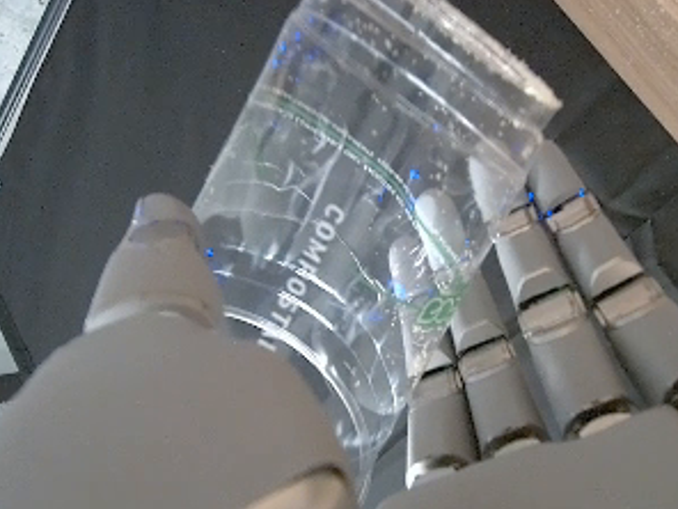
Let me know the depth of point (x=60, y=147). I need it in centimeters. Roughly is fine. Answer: 88 cm
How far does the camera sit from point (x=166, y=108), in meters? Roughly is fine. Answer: 0.75 m
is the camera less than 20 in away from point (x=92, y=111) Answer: no
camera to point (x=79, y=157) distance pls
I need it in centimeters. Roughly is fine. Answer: 85 cm
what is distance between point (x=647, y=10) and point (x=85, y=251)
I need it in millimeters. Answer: 778 mm
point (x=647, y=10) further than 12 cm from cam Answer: yes
